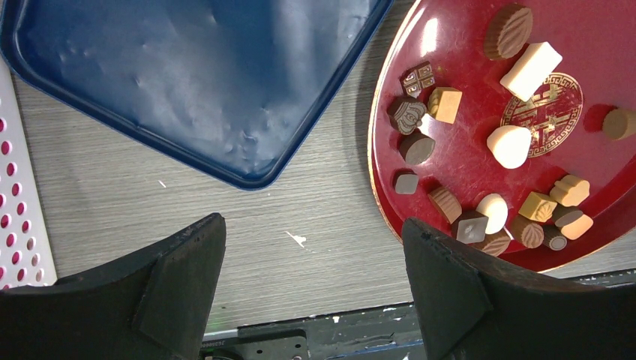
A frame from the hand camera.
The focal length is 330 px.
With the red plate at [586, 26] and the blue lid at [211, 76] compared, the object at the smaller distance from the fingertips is the blue lid.
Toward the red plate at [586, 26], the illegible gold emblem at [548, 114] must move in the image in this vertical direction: up.
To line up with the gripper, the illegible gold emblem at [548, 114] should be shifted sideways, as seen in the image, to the left.
